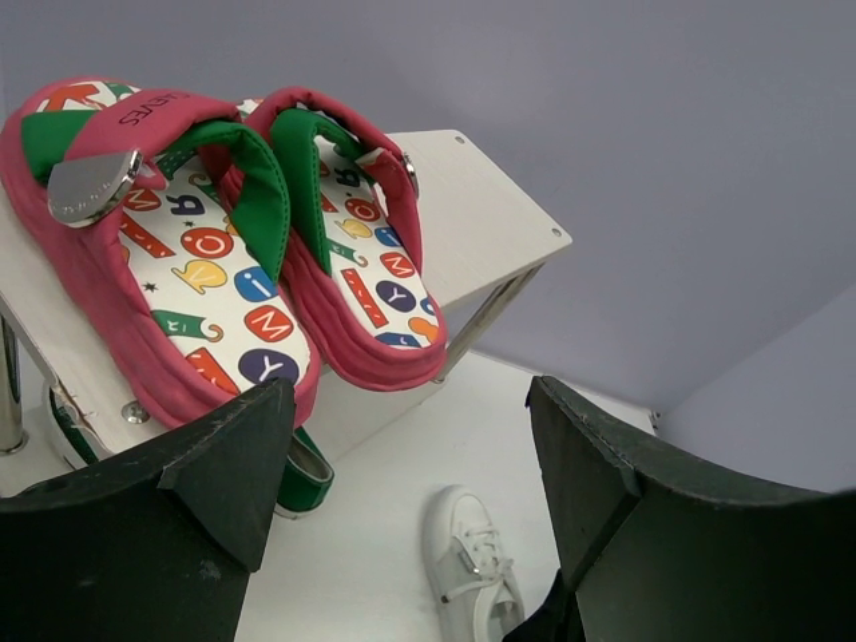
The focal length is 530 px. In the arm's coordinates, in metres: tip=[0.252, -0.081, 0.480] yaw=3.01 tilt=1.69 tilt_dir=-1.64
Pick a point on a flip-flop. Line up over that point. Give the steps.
Flip-flop: pixel (170, 274)
Where the gripper would land: (315, 509)
Offset right in the image ≈ -0.086 m
Offset up in the image ≈ 0.094 m
Image right, in the arm's axes = (cos(yaw), sin(yaw)) = (cos(3.01), sin(3.01)) = (-0.991, 0.131)
Image up, in the arm's axes = (-sin(yaw), cos(yaw)) = (-0.131, -0.991)
Move = offset right · image right + offset up · image up = -0.086 · (-0.991, 0.131) + 0.094 · (-0.131, -0.991) = (0.073, -0.104) m
Target = tip + move = (0.252, -0.081) + (0.073, -0.104) = (0.325, -0.185) m
Distance to move = √(0.073² + (-0.104)²) = 0.127 m
Already lined up (within 0.02 m)? 0.127 ≥ 0.02, so no
